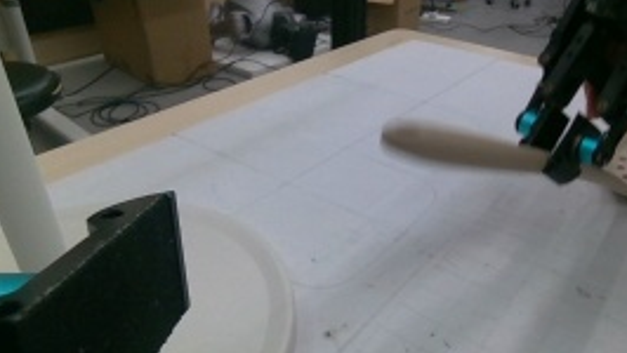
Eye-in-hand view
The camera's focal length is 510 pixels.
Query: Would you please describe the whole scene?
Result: A black robotic gripper with teal parts holds a utensil above a table with a marked, pale surface. A round, plate-like object sits on the left, partly hidden by a dark gripper part in the foreground. Behind the table, the floor is cluttered with cables, cardboard boxes and other equipment.
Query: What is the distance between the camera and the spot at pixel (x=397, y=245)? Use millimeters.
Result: 315 mm.
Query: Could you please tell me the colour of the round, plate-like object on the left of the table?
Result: White
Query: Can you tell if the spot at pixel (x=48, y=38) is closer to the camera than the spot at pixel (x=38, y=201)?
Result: No.
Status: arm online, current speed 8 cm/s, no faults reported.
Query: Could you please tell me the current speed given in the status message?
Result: 8 cm/s
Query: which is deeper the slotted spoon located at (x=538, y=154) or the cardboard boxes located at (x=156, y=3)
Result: The cardboard boxes.
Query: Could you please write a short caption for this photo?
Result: Robot gripper holding a utensil
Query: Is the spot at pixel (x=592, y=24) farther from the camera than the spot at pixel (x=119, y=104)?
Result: No.
